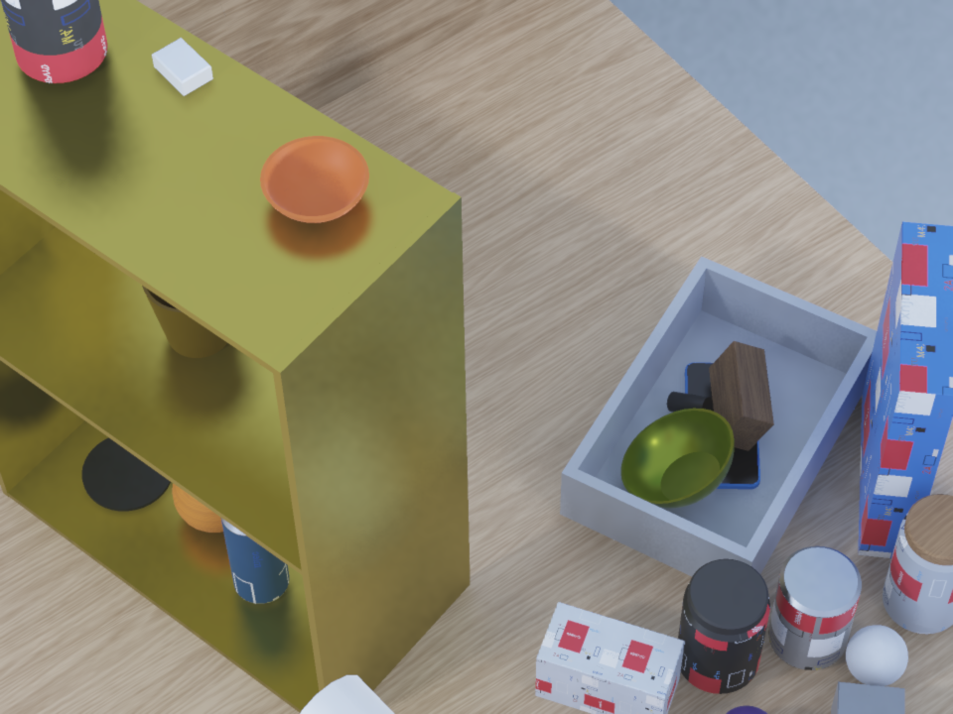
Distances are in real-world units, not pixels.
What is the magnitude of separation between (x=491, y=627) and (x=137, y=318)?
0.452 m

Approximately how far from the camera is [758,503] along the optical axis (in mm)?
2191

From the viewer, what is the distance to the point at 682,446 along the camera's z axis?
221.5 cm

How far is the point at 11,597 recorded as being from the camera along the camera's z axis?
84.27 inches

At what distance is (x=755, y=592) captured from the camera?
78.42 inches

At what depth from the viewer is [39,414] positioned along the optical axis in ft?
7.125

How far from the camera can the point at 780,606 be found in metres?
2.032

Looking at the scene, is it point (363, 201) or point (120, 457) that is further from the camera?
point (120, 457)

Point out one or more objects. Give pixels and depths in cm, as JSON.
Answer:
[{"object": "jar", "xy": [724, 626], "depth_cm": 197.3}, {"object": "bowl", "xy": [679, 458], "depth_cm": 221.3}]

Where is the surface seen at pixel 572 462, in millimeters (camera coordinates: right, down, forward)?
(91, 101, 2135)

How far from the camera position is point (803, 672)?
2.086 m

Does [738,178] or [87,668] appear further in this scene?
[738,178]

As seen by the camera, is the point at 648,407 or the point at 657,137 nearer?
the point at 648,407

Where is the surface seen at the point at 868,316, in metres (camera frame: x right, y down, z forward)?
(0.407, -0.042, 2.325)

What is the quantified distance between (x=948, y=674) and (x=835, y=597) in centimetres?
16.2

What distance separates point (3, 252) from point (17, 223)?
0.095ft

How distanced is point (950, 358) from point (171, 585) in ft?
2.497

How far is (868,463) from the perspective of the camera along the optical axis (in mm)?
2144
